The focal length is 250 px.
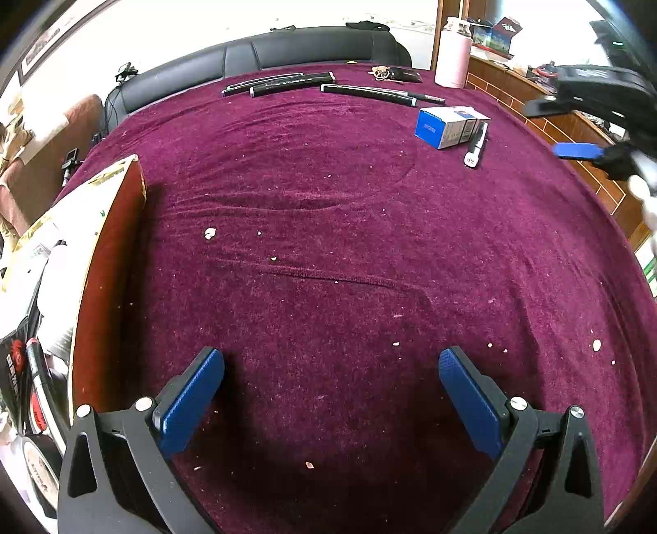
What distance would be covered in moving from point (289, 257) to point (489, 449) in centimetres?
13.4

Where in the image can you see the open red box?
(107, 263)

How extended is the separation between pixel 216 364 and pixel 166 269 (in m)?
0.08

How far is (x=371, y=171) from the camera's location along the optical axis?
18.9 cm

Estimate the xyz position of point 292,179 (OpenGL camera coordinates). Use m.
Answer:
(-0.028, 0.076, -0.183)

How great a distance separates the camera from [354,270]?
13.8 cm

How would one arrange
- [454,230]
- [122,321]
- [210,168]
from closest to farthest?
[122,321]
[454,230]
[210,168]

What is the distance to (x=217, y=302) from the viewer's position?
12.7 centimetres

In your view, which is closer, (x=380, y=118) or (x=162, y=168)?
(x=162, y=168)

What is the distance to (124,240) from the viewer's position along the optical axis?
0.457 feet

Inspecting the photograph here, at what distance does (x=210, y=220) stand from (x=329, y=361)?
0.415 feet

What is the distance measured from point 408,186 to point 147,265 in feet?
0.66

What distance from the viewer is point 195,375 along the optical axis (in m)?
0.08

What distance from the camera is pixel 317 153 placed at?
205mm

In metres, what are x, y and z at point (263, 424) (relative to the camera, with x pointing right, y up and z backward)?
(-0.029, -0.064, -0.095)

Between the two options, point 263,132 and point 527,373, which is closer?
point 527,373

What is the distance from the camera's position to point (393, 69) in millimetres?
353

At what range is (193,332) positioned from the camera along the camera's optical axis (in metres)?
0.12
